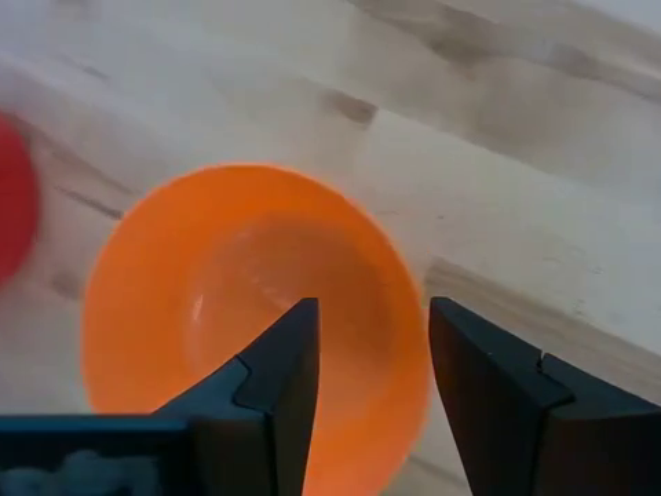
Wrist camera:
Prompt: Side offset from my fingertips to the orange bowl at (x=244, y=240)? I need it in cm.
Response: For the orange bowl at (x=244, y=240): 5.1 centimeters to the left.

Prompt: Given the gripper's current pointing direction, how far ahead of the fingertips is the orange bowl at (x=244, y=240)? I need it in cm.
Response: 7.8 centimeters in the pointing direction.

